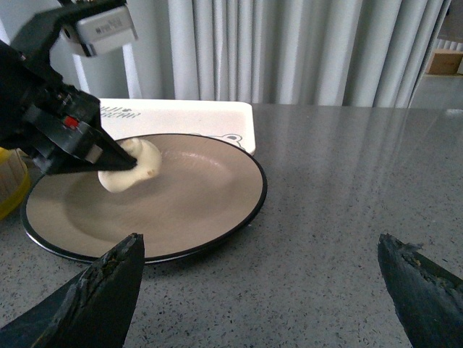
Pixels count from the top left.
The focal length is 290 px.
Q1. My fingers vs the bun at x=138, y=169: how far apart, left to right?
Options: left 9.8 cm | right 9.8 cm
A1. left 9.8 cm

Q2. Which way, and how far, should the hand shift sideways to be centered on the plate at x=189, y=196?
Options: left 5.6 cm | right 5.6 cm
A2. left 5.6 cm

Q3. Give me the depth of the bun at x=138, y=169.
Options: 91.1 cm | 27.6 cm | 15.2 cm | 50.1 cm
A3. 27.6 cm

